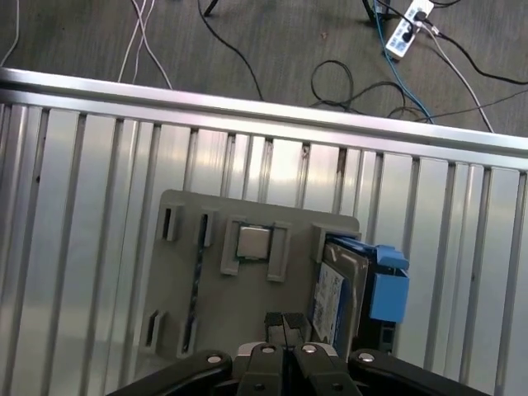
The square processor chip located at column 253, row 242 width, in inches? Probably around 1.2 inches.
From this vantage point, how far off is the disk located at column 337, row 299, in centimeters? The camera is 23.6 centimeters from the disk located at column 337, row 299.
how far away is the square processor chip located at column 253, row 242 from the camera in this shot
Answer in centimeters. The depth is 32.9 centimeters.
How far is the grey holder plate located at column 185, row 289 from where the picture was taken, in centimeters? The camera is 33.4 centimeters from the grey holder plate located at column 185, row 289.
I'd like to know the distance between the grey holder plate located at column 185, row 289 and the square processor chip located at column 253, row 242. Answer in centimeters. Straight line: 8.6 centimeters.
